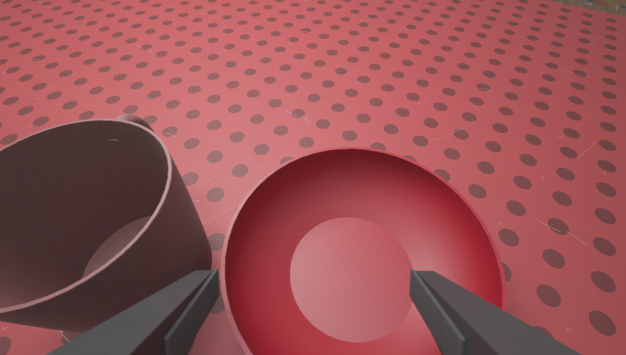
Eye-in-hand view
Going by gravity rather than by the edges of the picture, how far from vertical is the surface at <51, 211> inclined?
4 degrees
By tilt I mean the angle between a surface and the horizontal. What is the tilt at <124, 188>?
85 degrees
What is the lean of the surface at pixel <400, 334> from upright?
60 degrees
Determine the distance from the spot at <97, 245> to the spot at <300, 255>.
4.9 inches
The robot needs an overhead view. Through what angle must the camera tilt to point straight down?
37 degrees
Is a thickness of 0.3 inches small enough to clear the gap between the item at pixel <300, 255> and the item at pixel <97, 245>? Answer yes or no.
yes
